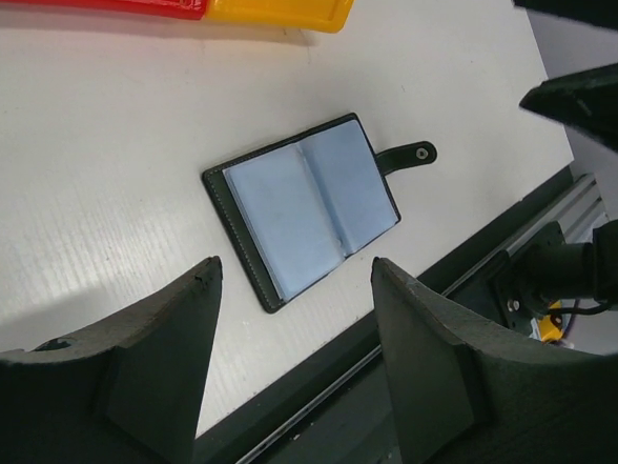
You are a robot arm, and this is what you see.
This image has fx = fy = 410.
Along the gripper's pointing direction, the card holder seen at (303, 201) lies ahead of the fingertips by 11.3 cm.
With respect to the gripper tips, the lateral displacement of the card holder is 0.4 cm to the right.
